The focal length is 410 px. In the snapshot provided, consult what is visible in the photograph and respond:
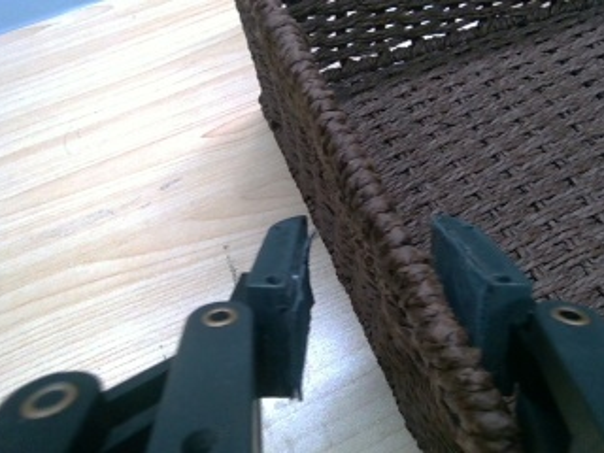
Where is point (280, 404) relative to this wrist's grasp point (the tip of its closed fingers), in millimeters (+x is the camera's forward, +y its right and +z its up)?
(70, -27, -72)

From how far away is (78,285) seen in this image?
0.225m

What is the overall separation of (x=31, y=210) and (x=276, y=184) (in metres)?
0.148

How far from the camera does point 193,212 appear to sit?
0.237 metres

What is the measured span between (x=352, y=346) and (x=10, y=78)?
0.314m

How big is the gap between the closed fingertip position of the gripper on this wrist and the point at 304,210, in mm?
118

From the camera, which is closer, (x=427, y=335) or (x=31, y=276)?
(x=427, y=335)

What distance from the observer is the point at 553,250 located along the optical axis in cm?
18.6

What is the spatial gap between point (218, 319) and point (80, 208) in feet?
0.698

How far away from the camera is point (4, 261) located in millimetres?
238

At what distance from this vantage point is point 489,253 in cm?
8.4

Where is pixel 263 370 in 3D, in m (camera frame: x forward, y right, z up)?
(0.081, -0.007, -0.028)

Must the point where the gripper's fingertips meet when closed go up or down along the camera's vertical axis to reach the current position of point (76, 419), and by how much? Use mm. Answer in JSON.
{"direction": "down", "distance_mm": 17}

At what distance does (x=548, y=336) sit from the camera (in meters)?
0.063

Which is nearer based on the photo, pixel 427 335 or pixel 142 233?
pixel 427 335

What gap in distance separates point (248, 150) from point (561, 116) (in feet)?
0.602

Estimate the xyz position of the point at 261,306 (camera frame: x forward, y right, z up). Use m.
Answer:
(0.078, -0.008, -0.015)

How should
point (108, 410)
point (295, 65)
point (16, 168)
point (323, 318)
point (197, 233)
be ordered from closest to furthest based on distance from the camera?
1. point (108, 410)
2. point (295, 65)
3. point (323, 318)
4. point (197, 233)
5. point (16, 168)

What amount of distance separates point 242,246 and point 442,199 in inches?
4.25

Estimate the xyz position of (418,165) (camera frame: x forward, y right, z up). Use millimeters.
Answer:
(218, 63, 33)

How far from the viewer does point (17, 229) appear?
0.248 meters

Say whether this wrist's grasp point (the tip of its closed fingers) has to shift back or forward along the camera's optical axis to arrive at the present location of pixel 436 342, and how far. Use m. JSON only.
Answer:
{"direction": "back", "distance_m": 0.042}

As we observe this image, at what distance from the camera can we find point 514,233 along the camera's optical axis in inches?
7.59

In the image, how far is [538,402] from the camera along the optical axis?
64mm

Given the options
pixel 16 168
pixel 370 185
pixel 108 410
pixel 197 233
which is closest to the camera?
pixel 108 410

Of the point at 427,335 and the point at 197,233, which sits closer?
the point at 427,335

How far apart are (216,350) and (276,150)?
0.198m
